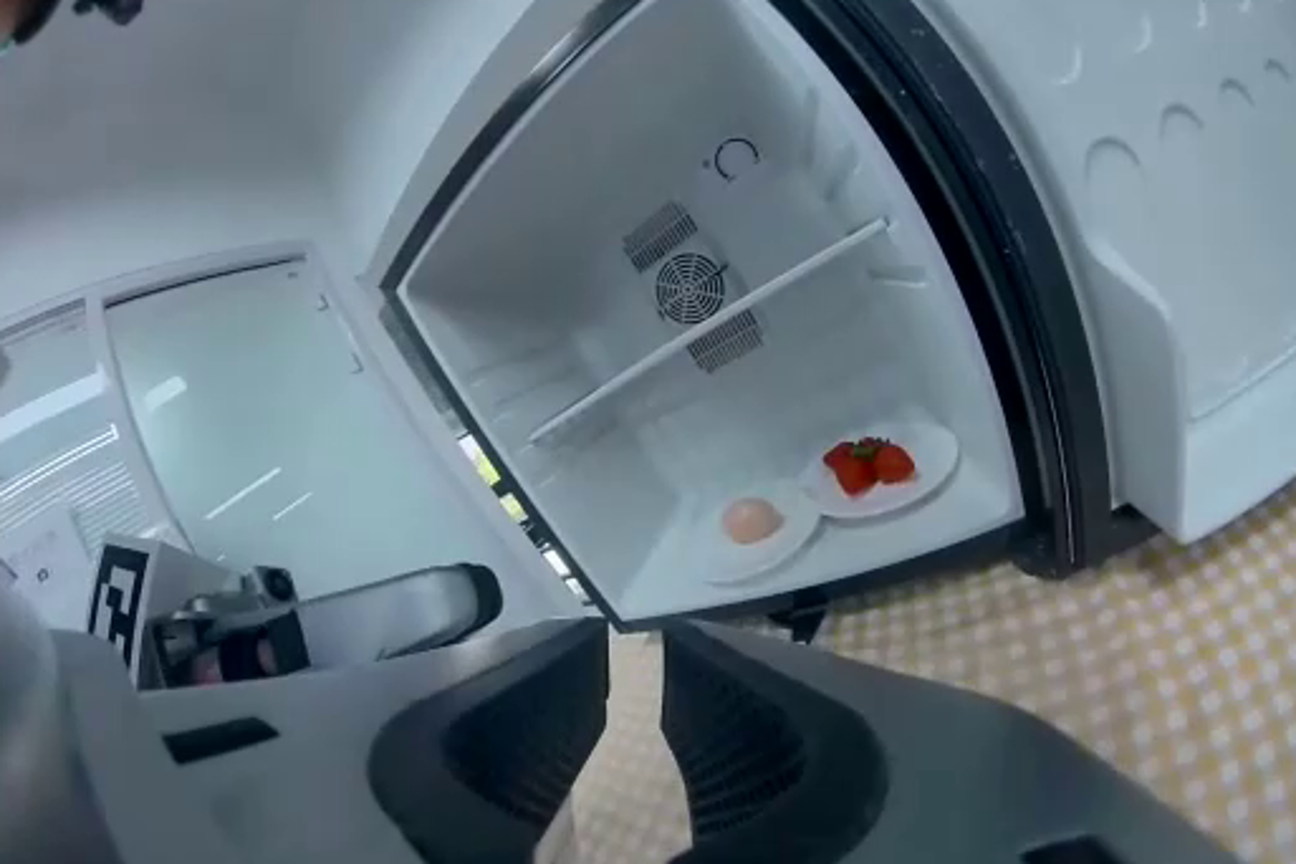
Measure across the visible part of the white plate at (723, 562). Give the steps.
Actual size ≈ 13.2 cm
Edges: (700, 562), (810, 499)
Size in pixels = sqrt((810 - 700)^2 + (562 - 499)^2) = 127 px
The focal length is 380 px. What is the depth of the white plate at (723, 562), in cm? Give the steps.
Distance from the camera = focal length * actual size / size in pixels = 380 * 13.2 / 127 = 39.5 cm
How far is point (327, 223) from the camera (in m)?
1.48
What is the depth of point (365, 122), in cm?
122.8
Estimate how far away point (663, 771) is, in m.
0.26
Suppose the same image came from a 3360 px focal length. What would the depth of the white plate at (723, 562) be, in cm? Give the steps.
Distance from the camera = focal length * actual size / size in pixels = 3360 * 13.2 / 127 = 349.2 cm
